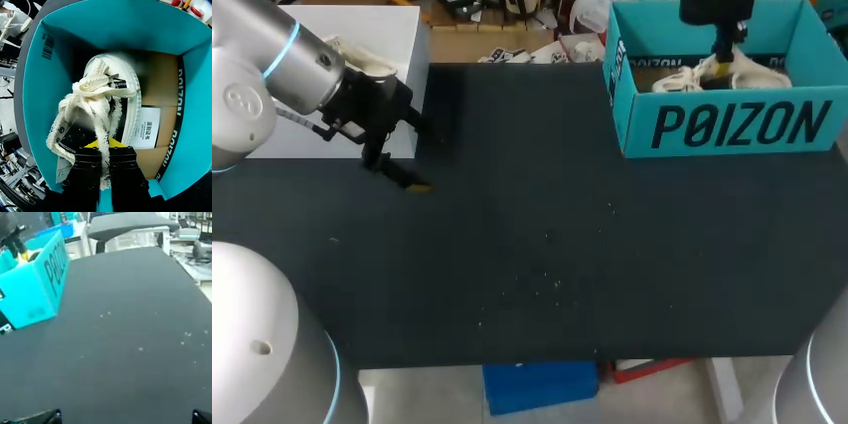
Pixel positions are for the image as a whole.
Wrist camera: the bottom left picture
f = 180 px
Q1. Depth to the table at pixel [129, 311], please.
A1. 406 millimetres

Q2. How far off is pixel [48, 332] from whoever took this picture?
A2. 409 millimetres

Q3. Given pixel [10, 244] and pixel [80, 413], return the one farther from the camera.
A3. pixel [10, 244]

Q4. Please report the distance between the lens and pixel [21, 326].
A4. 448 millimetres

Q5. How far does the table at pixel [129, 311] sit from pixel [31, 260]?
A5. 345 millimetres

Q6. I'd like the distance from the camera to pixel [156, 412].
A6. 222 millimetres

